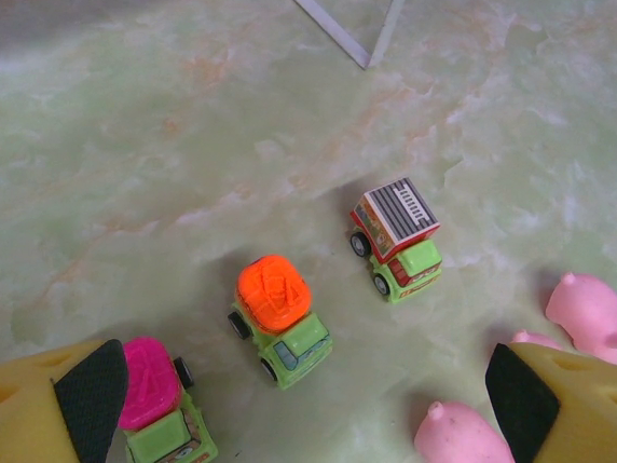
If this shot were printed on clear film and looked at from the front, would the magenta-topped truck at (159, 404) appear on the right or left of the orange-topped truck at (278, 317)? left
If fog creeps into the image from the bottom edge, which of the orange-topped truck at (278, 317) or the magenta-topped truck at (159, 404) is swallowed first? the magenta-topped truck
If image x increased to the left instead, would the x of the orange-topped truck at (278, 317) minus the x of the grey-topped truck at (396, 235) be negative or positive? positive
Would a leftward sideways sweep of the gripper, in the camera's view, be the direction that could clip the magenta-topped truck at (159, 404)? yes
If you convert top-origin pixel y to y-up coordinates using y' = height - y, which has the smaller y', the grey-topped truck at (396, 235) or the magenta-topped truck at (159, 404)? the magenta-topped truck
